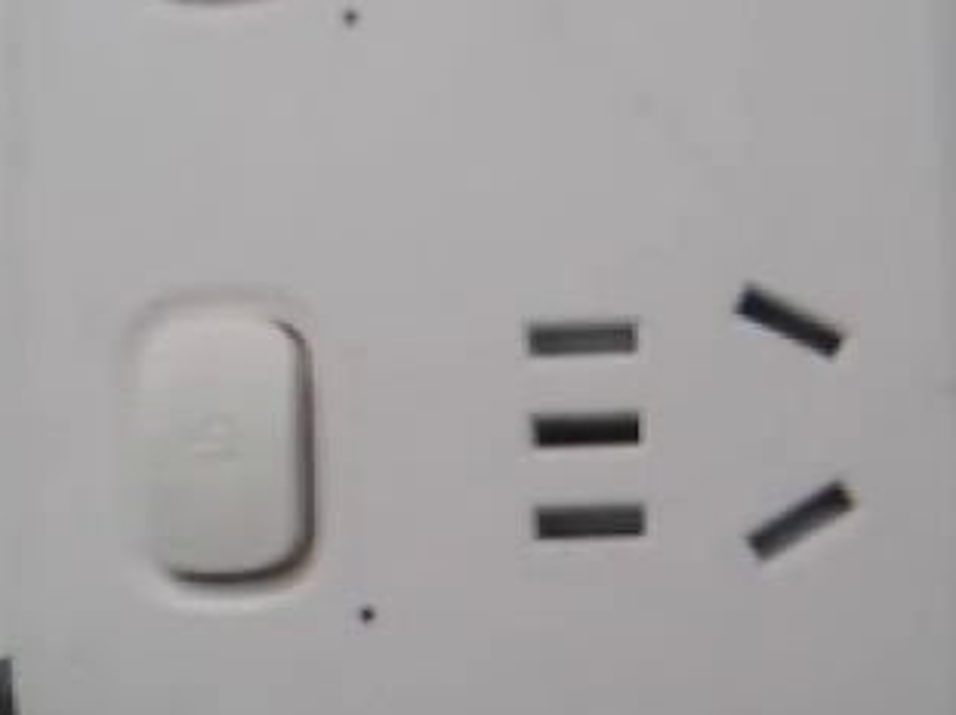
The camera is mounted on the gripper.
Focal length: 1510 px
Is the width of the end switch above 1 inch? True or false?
False
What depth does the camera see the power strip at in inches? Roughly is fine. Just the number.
4
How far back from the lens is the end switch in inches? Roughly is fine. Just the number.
4
